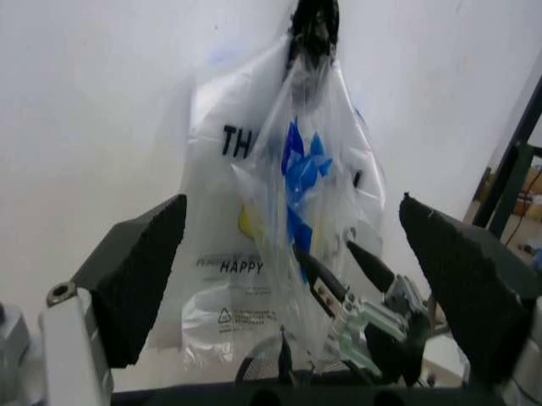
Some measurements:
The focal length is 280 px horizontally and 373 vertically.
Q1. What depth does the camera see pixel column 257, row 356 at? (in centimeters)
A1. 40.1 cm

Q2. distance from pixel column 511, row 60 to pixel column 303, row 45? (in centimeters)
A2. 45.8 cm

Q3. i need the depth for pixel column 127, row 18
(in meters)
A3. 0.325 m

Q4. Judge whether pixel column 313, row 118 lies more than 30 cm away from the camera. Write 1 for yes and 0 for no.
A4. 1

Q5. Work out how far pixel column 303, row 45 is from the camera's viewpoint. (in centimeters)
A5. 36.5 cm

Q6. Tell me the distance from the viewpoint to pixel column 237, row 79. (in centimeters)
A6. 33.0 cm

